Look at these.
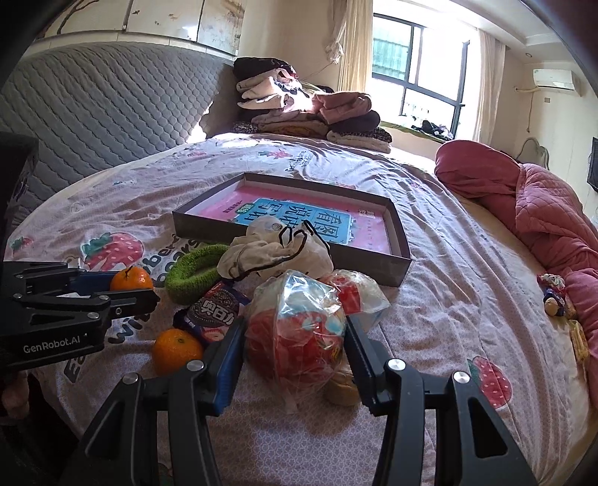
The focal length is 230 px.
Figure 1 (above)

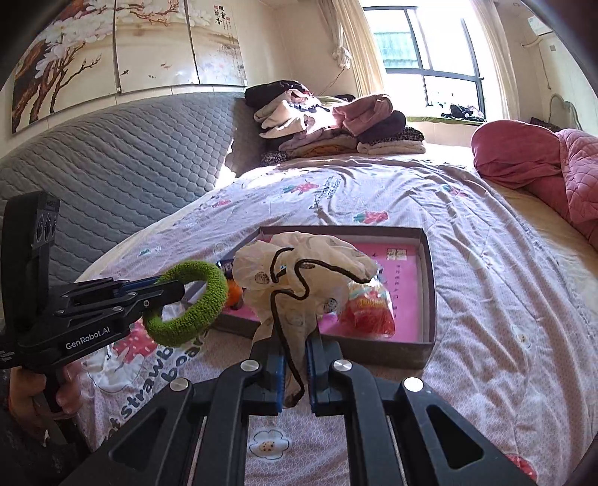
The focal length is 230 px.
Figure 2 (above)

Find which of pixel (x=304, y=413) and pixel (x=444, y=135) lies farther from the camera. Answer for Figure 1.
Pixel (x=444, y=135).
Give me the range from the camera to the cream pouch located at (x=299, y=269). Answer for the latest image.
11.4 cm.
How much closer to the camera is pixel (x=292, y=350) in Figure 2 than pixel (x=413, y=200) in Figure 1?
38.9 cm.
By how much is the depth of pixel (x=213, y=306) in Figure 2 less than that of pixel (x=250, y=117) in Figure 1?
110.4 cm.
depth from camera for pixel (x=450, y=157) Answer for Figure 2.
83.6 cm.
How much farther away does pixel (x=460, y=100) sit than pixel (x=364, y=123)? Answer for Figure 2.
98.1 cm.
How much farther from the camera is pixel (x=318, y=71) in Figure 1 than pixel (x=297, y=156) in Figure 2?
74.4 cm.
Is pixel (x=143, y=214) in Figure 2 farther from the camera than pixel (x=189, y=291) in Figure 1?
Yes.
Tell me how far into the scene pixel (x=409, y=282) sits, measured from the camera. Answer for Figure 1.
25.0 cm.
